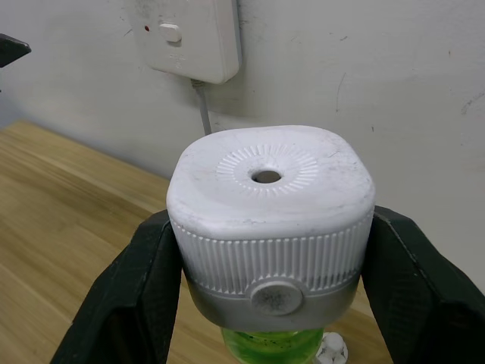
the white cap seen at column 273, row 250 width across (inches)	2
farther from camera (the small green translucent liquid bottle vs the white cap seen at column 273, row 250)	small green translucent liquid bottle
